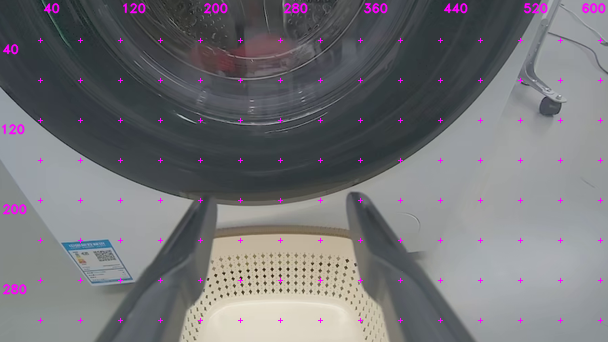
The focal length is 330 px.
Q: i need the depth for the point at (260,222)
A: 432 mm
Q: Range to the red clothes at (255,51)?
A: 360 mm
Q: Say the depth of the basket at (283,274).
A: 465 mm
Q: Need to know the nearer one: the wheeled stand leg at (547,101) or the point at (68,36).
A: the point at (68,36)
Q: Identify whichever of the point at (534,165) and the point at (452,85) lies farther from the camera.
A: the point at (534,165)
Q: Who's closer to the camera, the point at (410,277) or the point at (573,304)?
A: the point at (410,277)
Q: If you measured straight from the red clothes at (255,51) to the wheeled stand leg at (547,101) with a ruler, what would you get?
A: 933 mm
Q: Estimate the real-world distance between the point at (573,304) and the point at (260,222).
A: 486 mm
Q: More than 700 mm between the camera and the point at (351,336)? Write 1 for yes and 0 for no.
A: 0
